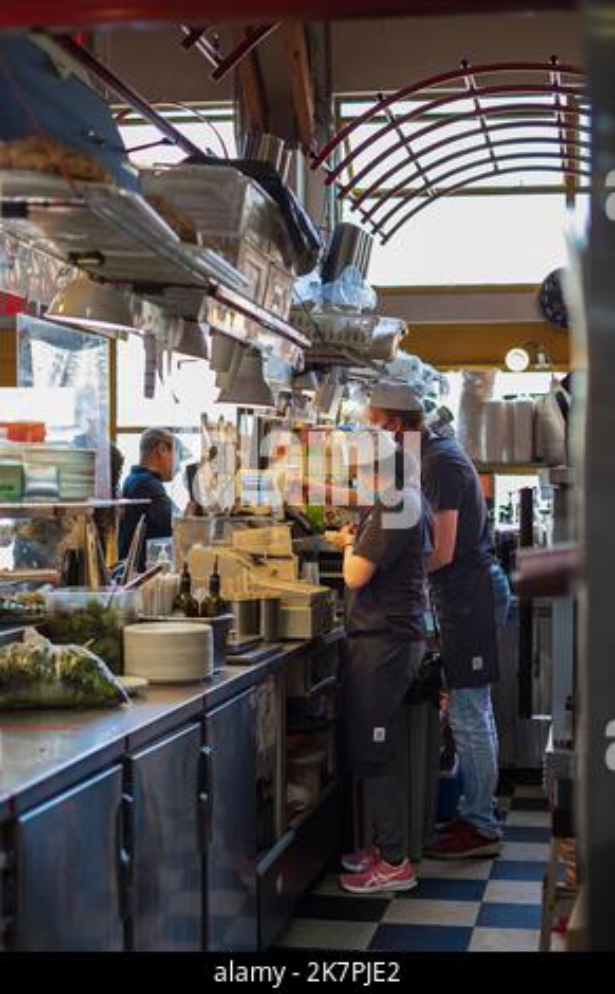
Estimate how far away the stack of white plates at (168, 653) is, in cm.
427.3
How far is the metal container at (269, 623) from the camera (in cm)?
551.6
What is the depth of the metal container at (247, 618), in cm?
540.2
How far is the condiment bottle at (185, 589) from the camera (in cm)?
487.9
